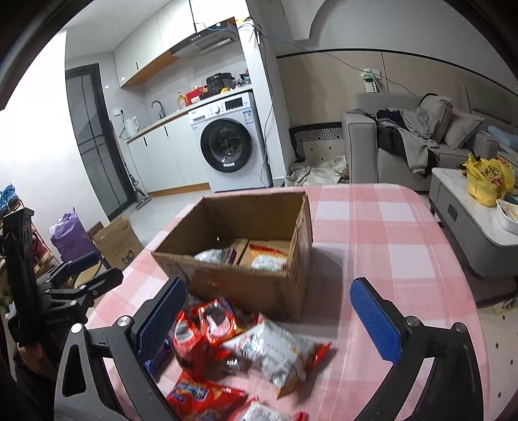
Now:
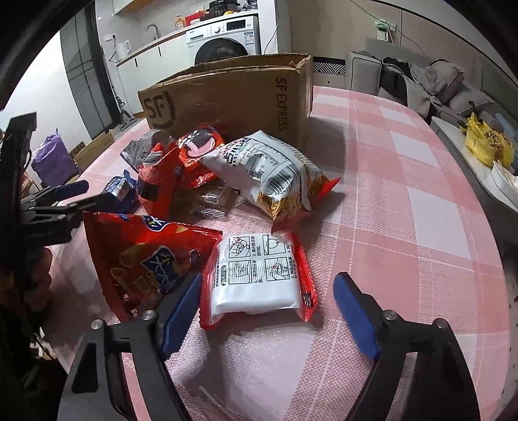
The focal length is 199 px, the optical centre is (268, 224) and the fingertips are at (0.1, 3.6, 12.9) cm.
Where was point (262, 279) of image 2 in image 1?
out of view
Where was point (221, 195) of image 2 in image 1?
[240, 362]
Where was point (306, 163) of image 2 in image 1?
[300, 351]
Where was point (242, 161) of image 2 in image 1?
[252, 359]
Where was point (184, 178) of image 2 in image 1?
[211, 352]
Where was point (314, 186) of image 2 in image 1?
[308, 360]
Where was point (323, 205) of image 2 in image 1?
[317, 366]
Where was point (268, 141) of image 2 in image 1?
[270, 339]
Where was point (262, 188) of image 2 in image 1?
[268, 377]
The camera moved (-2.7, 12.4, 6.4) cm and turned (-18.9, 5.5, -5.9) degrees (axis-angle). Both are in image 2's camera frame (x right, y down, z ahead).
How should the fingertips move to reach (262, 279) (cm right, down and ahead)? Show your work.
Match in image 1: out of view, so can't triangulate
Depth by eye ~ 11.7 cm
Right of the camera ~ -0.3 cm
Down from the camera ~ 3.4 cm
From the fingertips = (right, down, depth) - fingertips = (-0.3, 3.4, 11.7) - (0.1, 3.6, 12.9) = (-0.4, -0.2, -1.2) cm
If I closed now, would that point be between the fingertips? yes
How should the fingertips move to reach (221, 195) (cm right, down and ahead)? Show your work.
Match in image 1: (240, 362)
Lens distortion: too large to triangulate
Depth by eye ~ 18.3 cm
Right of the camera = (x - centre x) * depth / focal length = (221 - 268) * 18.3 / 199 = -4.3 cm
Down from the camera = (y - centre y) * depth / focal length = (195 - 224) * 18.3 / 199 = -2.7 cm
From the fingertips = (right, down, depth) - fingertips = (-4.3, -2.7, 18.3) - (0.1, 3.6, 12.9) = (-4.4, -6.3, 5.4) cm
If I closed now, would that point be between the fingertips? no
